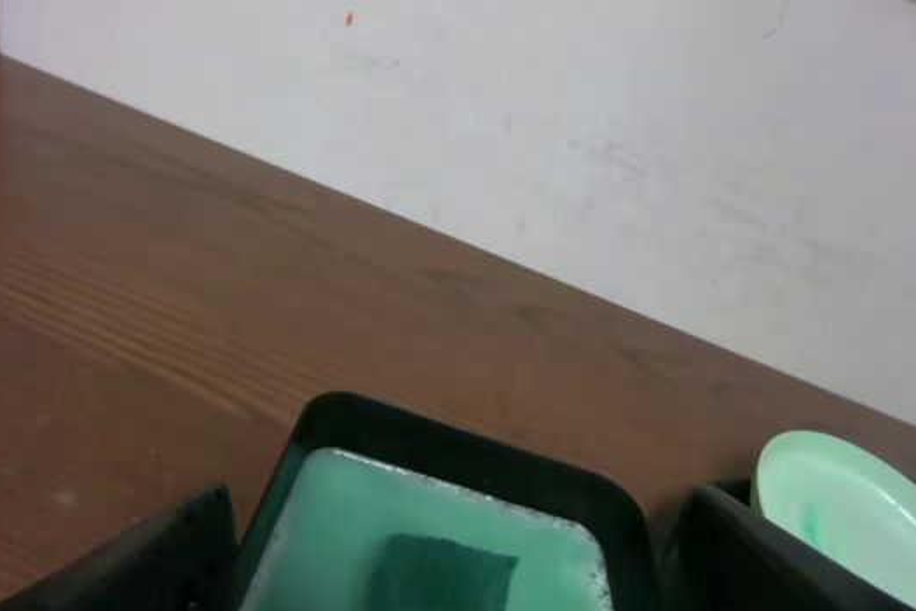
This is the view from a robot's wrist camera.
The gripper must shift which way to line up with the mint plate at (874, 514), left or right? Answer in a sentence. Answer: Measured against the claw, the mint plate at (874, 514) lies right.
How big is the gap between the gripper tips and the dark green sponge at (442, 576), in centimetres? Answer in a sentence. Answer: Measured from the fingertips, the dark green sponge at (442, 576) is 19.0 cm away.
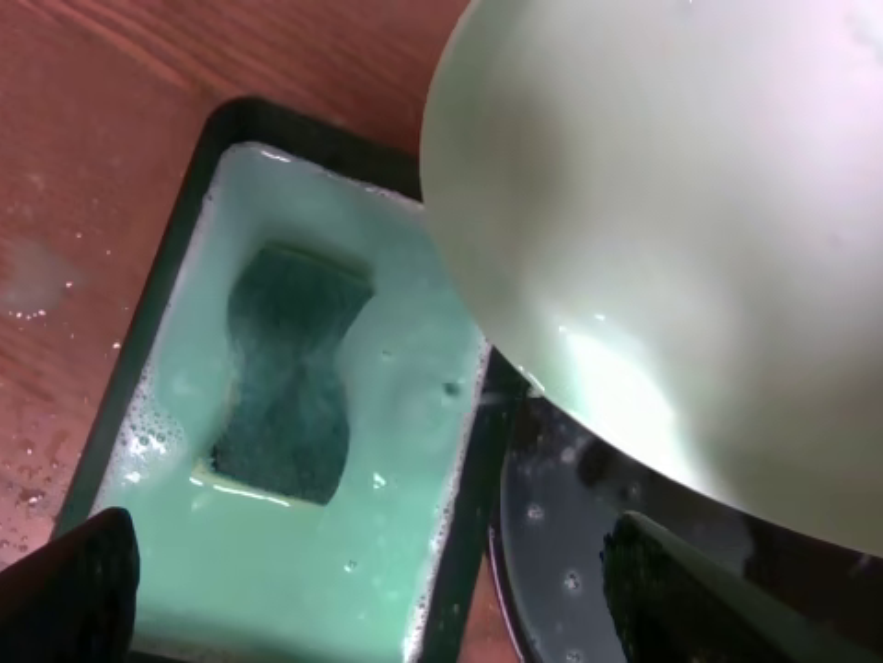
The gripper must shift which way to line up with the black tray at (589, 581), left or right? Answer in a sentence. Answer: Measured against the claw, the black tray at (589, 581) lies right.
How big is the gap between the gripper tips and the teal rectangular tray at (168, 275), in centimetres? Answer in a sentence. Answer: Measured from the fingertips, the teal rectangular tray at (168, 275) is 23.4 cm away.
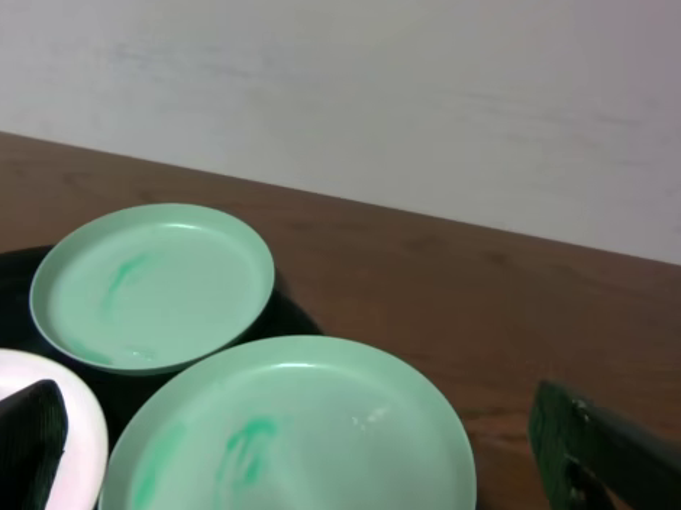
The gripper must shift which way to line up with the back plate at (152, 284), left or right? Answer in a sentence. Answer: Measured against the claw, the back plate at (152, 284) lies left.
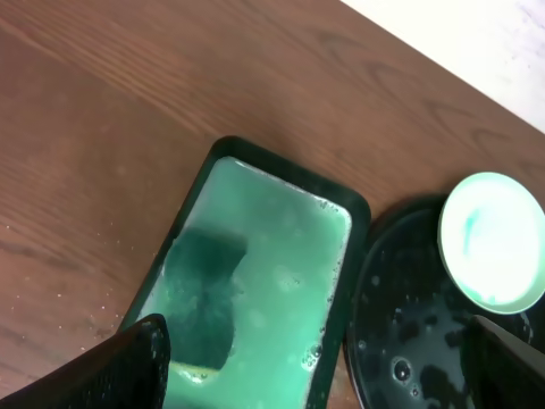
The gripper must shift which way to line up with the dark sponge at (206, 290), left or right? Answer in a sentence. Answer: Measured against the claw, the dark sponge at (206, 290) lies left.
